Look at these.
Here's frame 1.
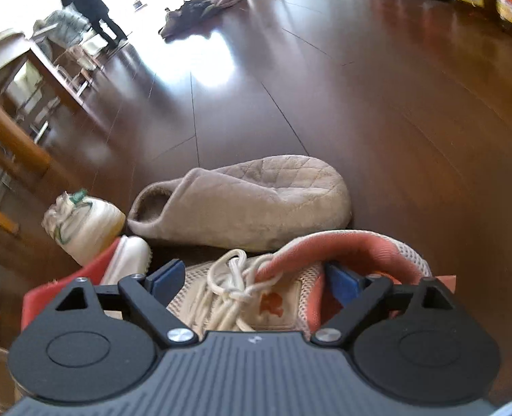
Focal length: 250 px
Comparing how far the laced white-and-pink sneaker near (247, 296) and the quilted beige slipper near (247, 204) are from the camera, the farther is the quilted beige slipper.
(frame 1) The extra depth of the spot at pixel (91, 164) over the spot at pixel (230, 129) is 187 mm.
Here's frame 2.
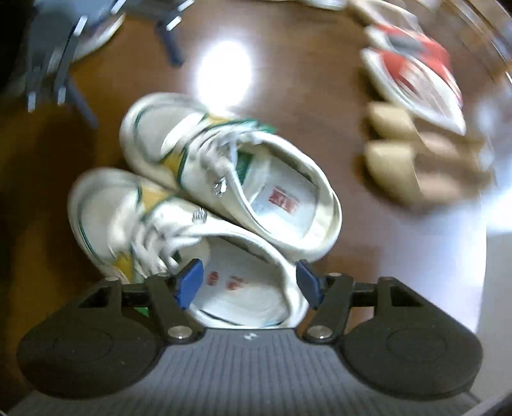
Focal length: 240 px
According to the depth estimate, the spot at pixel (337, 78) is 304 mm from the camera.
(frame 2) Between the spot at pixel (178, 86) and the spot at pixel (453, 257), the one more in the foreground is the spot at pixel (178, 86).
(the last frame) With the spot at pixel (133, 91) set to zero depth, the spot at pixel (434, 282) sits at 52 mm.
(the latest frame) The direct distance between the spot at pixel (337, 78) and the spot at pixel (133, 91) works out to 299 mm.
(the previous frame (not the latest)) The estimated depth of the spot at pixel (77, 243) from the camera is 249 mm.
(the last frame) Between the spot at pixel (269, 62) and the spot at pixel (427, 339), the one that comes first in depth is the spot at pixel (427, 339).
